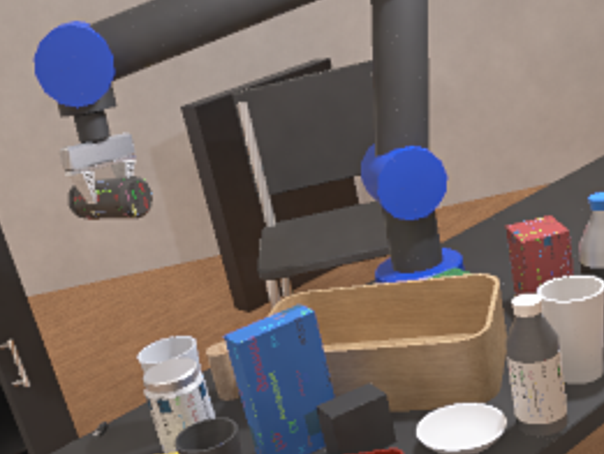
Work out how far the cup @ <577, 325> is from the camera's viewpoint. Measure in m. 1.05
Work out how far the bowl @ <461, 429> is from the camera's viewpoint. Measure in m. 1.03
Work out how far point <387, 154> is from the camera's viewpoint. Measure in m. 1.41
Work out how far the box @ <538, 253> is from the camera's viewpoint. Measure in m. 1.24
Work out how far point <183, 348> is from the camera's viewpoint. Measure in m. 1.21
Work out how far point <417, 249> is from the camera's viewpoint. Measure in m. 1.44
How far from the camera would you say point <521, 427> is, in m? 1.01
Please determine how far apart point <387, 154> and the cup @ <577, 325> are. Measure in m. 0.46
